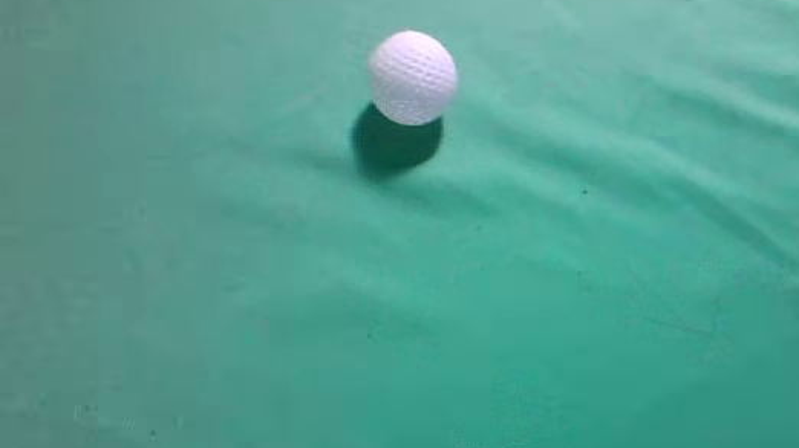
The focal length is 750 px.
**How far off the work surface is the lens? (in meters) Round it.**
The camera is at 0.31 meters.

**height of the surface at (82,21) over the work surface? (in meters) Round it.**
It's 0.00 meters up.

